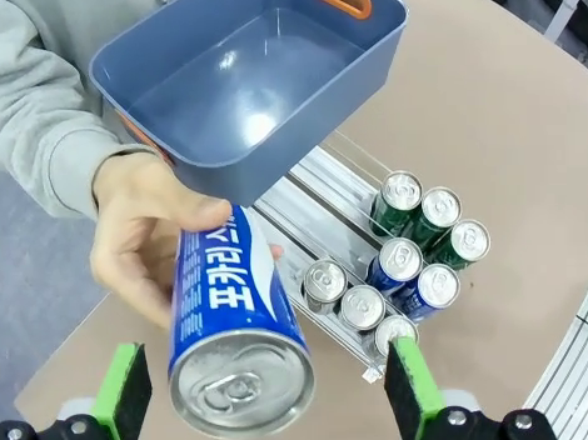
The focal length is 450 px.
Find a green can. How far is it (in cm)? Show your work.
Location: (395, 204)
Opposite edges: (377, 195), (412, 214)
Apparent size = sqrt((412 - 377)**2 + (214 - 195)**2) = 40 px
Physical size ~ 5.0 cm
Depth = focal length * physical size / apparent size = 450 * 5.0 / 40 = 56.2 cm
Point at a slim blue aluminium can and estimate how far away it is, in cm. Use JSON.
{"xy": [239, 361], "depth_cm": 16.2}
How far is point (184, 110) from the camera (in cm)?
47.2
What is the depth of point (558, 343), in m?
0.584
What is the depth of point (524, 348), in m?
0.588
